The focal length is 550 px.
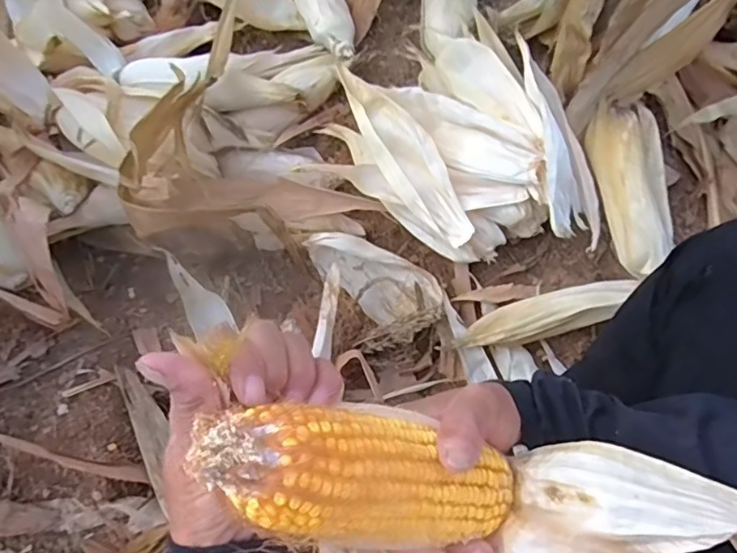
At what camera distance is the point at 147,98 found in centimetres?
61.4

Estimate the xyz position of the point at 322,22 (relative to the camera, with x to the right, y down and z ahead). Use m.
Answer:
(-0.056, -0.308, 0.667)

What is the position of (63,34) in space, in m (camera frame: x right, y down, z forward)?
(-0.373, -0.296, 0.673)

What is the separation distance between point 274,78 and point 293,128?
68 mm

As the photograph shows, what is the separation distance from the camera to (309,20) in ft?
2.251

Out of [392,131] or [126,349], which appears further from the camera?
[126,349]

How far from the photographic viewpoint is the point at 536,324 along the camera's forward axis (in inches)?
22.30

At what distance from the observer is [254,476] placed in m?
0.208

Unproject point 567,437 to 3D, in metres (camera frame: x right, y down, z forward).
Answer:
(0.114, 0.092, 0.314)

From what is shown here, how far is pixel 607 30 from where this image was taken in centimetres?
51.6

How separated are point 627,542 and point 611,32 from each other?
17.63 inches

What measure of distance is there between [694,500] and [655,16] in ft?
1.624

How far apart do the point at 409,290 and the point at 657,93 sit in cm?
40.6

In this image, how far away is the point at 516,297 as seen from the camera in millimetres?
597

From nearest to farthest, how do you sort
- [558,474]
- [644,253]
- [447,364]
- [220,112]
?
[558,474]
[644,253]
[447,364]
[220,112]

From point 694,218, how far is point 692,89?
20.4 centimetres

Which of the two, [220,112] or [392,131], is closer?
[392,131]

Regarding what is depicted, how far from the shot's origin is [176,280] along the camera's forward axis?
619 mm

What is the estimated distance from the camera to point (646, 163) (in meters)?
0.548

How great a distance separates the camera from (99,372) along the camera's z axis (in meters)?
0.616

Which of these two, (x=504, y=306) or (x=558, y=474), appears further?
(x=504, y=306)

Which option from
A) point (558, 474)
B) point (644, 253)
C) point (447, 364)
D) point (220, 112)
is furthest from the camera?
point (220, 112)

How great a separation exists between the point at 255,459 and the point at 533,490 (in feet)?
0.532
